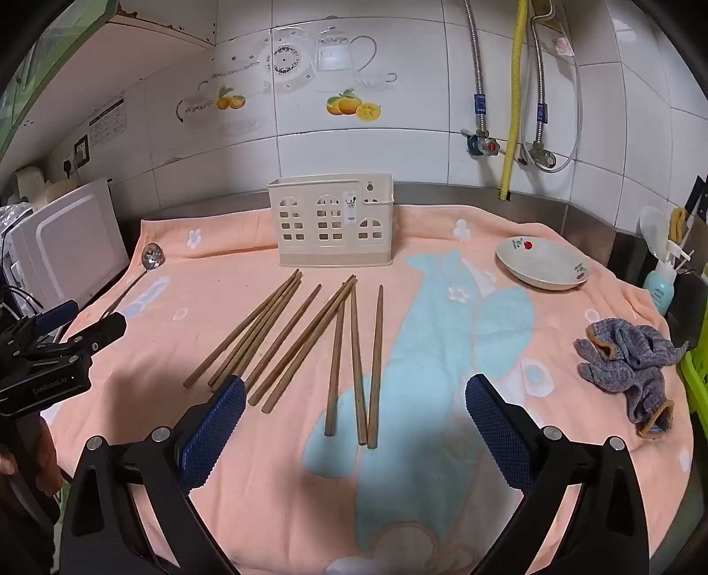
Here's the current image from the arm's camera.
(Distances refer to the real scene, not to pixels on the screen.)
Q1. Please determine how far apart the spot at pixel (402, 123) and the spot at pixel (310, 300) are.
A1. 36.6 cm

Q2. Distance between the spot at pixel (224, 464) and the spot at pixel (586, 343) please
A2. 40.5 cm

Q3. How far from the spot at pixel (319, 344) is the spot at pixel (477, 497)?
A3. 21.9 cm

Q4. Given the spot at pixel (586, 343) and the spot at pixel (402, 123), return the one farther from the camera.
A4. the spot at pixel (402, 123)

